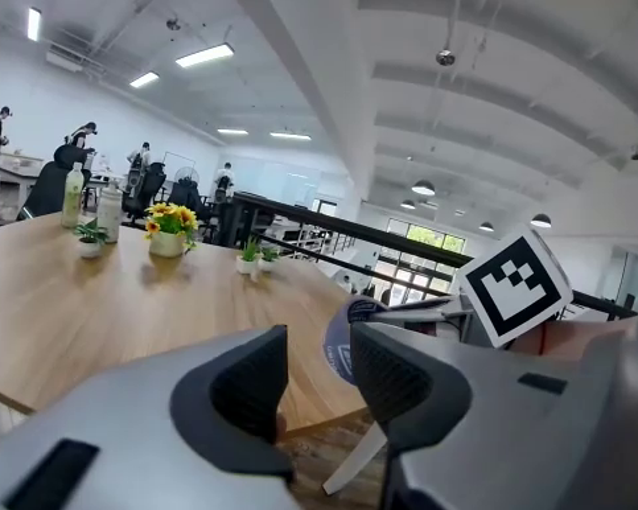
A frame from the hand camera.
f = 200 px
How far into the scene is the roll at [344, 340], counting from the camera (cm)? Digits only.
17.1
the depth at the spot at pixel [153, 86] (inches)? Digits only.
118.9
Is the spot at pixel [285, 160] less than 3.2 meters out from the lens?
No.
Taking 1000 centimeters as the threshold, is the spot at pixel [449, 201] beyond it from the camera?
No.
